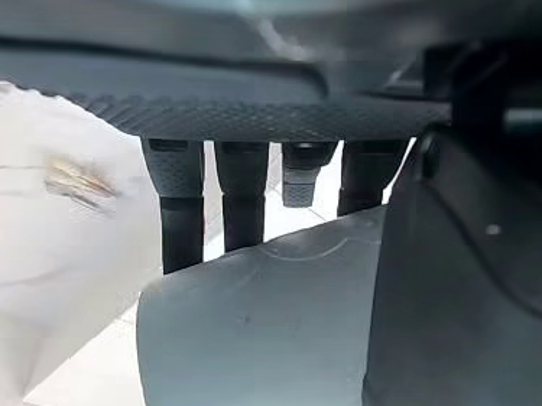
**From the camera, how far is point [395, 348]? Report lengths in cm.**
6.2

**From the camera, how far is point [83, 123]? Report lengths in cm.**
148.6

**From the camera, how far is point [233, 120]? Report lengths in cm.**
8.1

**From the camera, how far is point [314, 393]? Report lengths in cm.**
8.8

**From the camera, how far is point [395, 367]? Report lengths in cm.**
6.3

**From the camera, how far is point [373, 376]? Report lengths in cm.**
7.2

